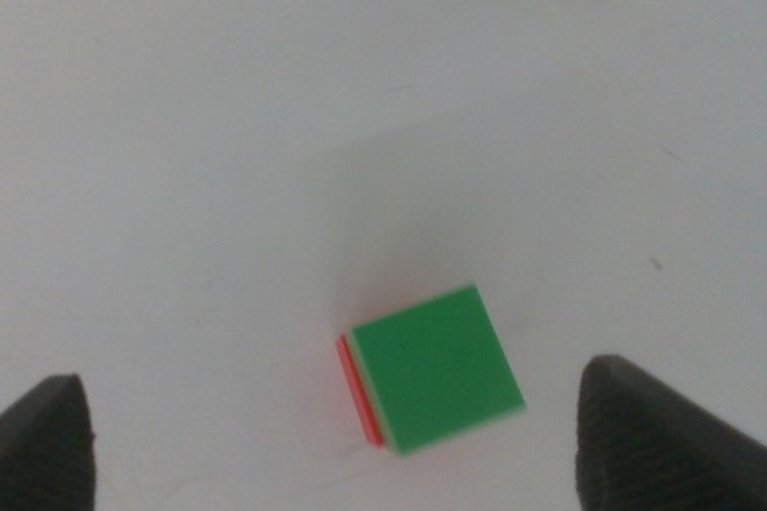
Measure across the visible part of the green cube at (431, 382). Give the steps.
True span ~ 4.5 cm
Edge pixels: (403, 308), (451, 435)
Apparent span = sqrt((451 - 403)**2 + (435 - 308)**2) = 136 px
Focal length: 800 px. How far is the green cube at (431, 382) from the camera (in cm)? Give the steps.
Distance from the camera = focal length * true span / apparent span = 800 * 4.5 / 136 = 26.5 cm
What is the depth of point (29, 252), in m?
0.394
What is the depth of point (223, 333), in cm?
38.6
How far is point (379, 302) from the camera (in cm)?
39.2
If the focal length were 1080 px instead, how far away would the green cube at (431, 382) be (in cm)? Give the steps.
Distance from the camera = focal length * true span / apparent span = 1080 * 4.5 / 136 = 35.7 cm
